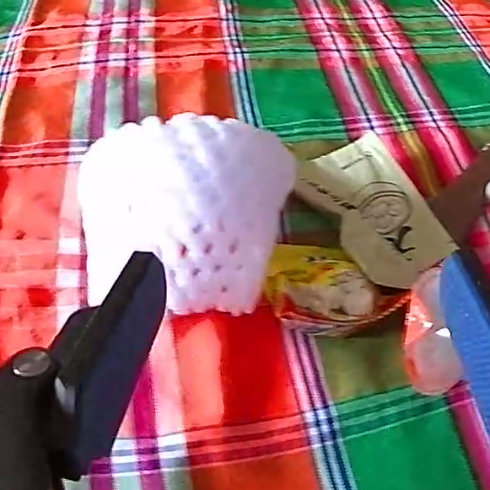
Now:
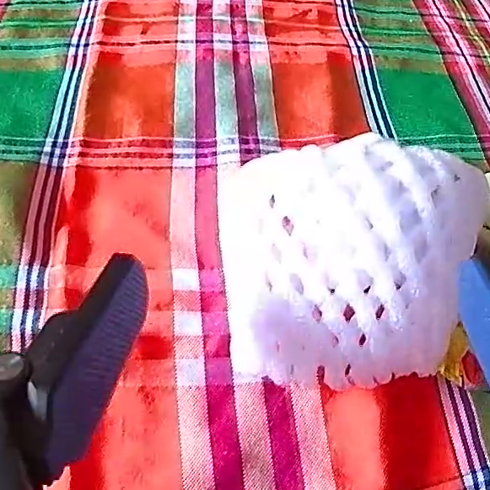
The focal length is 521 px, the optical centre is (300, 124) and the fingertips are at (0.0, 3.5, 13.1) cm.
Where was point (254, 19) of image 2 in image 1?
[145, 39]
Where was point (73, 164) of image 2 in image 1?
out of view
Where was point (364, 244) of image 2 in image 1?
[166, 199]
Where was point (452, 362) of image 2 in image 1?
[284, 307]
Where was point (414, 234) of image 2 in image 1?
[202, 185]
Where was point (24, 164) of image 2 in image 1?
out of view
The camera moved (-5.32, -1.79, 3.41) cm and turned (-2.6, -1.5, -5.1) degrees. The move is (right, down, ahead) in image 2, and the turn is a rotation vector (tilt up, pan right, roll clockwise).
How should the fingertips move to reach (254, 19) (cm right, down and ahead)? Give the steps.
Match in image 1: (145, 39)
Lens distortion: too large to triangulate
Depth ~ 25.2 cm
Right of the camera = (x - centre x) * depth / focal length = (254 - 300) * 25.2 / 521 = -2.2 cm
Down from the camera = (y - centre y) * depth / focal length = (19 - 124) * 25.2 / 521 = -5.1 cm
Offset = (right, down, depth) - fingertips = (-2.2, -5.1, 25.2) - (0.0, 3.5, 13.1) = (-2.2, -8.6, 12.1) cm
Between the fingers? no
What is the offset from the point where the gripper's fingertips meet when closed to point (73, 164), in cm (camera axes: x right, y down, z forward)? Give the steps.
Match in image 1: out of view, so can't triangulate
Depth ~ 17.8 cm
Right of the camera ~ -8.3 cm
Down from the camera ~ 1.5 cm
Offset = (right, down, depth) - fingertips = (-8.3, 1.5, 17.8) - (0.0, 3.5, 13.1) = (-8.3, -2.0, 4.7) cm
Between the fingers? no
